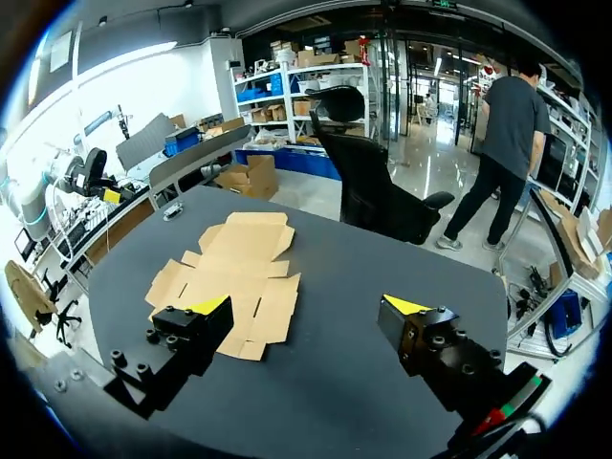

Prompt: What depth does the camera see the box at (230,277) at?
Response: Looks like 40.4 cm.

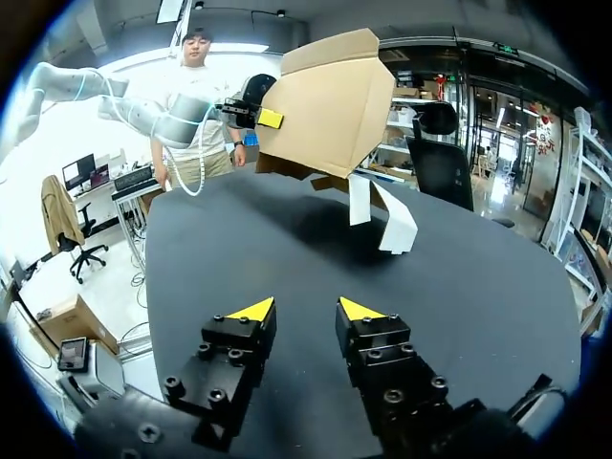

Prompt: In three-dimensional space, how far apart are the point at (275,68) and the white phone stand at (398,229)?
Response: roughly 407.4 cm

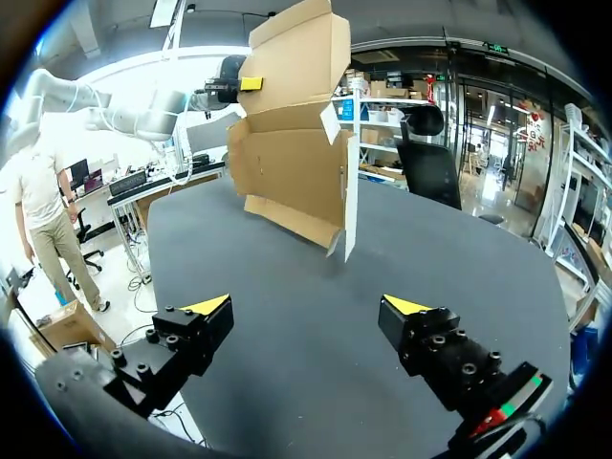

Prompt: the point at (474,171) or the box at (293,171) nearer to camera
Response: Closer: the box at (293,171)

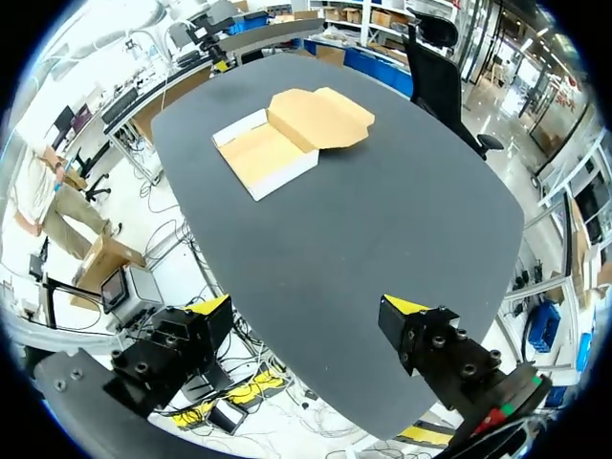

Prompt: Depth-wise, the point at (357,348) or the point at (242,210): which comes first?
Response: I'd say the point at (357,348).

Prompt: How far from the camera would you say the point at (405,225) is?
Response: I'd estimate 32.3 cm.

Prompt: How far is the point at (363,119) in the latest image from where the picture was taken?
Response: It's 38.7 cm away.

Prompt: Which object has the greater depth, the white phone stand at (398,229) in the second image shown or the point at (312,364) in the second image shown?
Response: The white phone stand at (398,229) in the second image shown lies farther out.

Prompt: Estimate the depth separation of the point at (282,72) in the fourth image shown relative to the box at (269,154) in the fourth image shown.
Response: Estimated 18.3 cm.

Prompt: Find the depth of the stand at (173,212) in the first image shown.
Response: It's 64.6 cm away.

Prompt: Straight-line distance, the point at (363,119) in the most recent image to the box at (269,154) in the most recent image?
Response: Around 22.3 cm.

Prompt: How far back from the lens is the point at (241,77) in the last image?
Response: The depth is 57.8 cm.

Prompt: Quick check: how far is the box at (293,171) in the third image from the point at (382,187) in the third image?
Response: They're about 41.0 cm apart.

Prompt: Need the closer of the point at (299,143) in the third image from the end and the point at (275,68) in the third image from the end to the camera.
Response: Closer: the point at (299,143) in the third image from the end

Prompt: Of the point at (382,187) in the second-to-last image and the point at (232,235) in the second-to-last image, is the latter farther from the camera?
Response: no

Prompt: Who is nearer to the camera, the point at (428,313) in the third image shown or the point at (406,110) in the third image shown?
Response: the point at (428,313) in the third image shown

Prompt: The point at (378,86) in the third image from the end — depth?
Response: Around 14.0 cm.

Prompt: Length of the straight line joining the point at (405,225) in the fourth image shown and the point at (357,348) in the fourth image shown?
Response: 21.9 cm or so.

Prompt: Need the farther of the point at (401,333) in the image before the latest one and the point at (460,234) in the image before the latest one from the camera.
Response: My answer is the point at (460,234) in the image before the latest one.

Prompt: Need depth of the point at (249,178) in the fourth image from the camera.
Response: The camera is 37.0 cm from the point at (249,178) in the fourth image.

